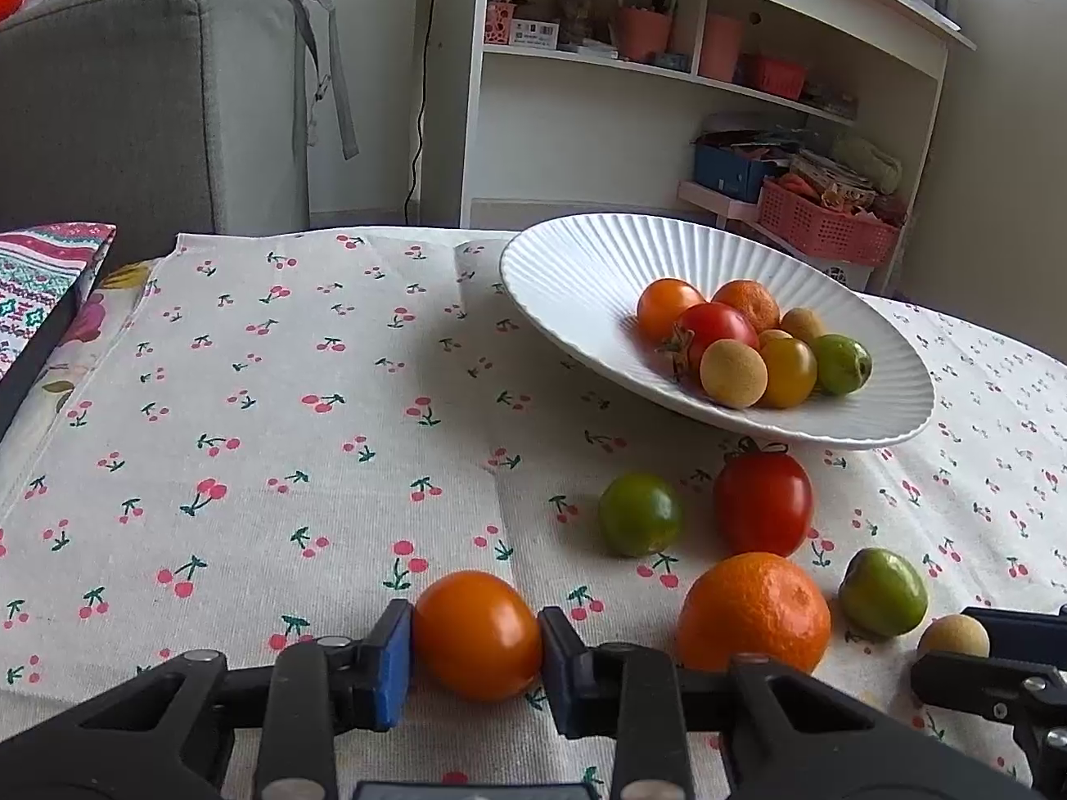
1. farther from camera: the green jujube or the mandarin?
The green jujube
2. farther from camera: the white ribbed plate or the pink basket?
The pink basket
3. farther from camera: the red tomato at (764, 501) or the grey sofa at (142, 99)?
The grey sofa
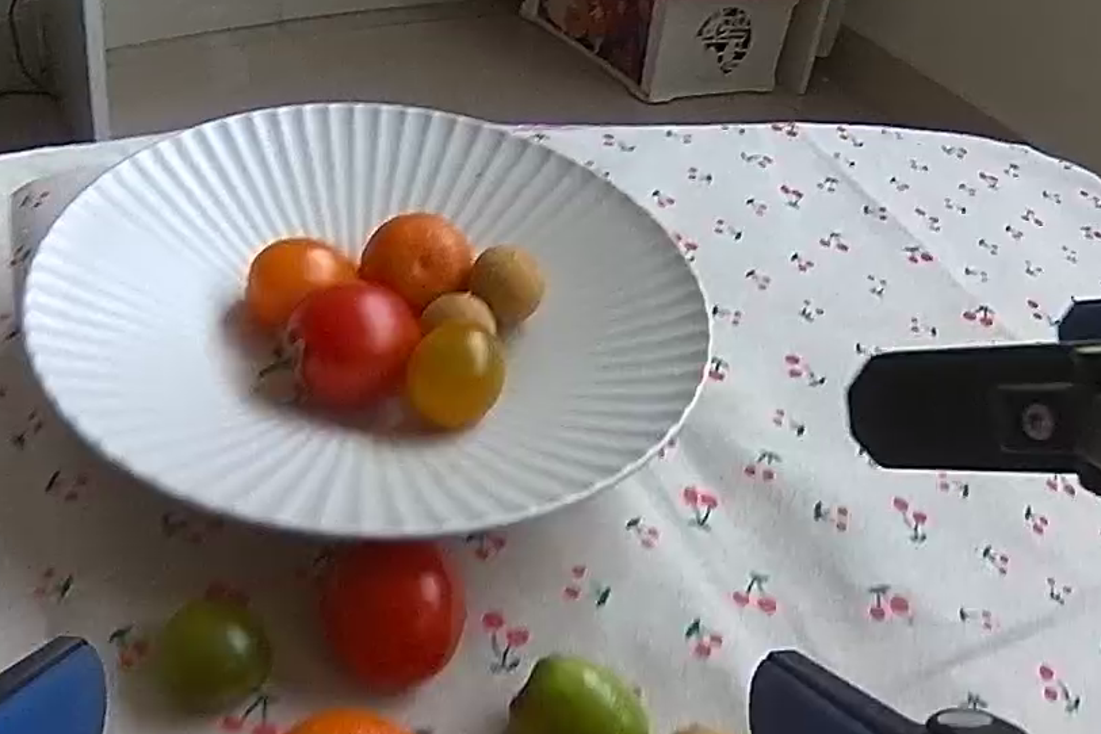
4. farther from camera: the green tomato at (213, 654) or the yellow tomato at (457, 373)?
The yellow tomato
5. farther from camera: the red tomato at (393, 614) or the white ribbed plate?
The white ribbed plate
